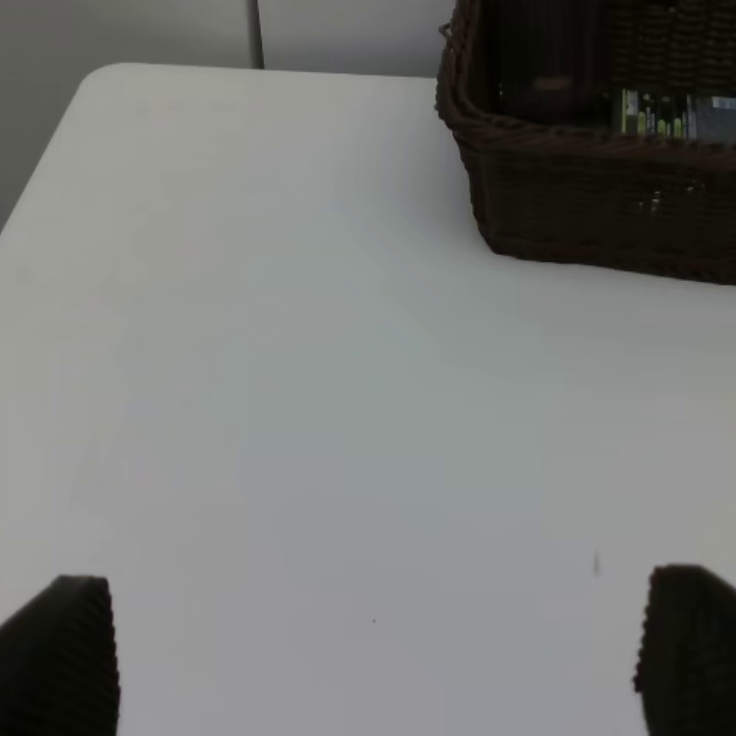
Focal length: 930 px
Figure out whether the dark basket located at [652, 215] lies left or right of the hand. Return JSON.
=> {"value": "right"}
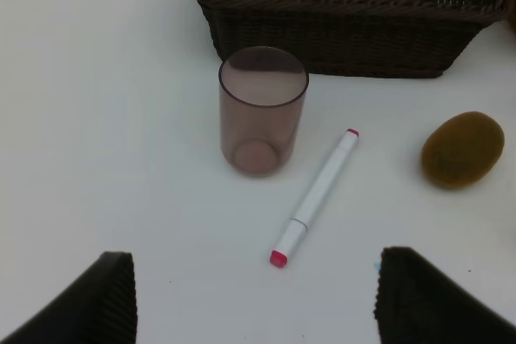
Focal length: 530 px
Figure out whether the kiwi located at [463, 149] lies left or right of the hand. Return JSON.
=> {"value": "right"}
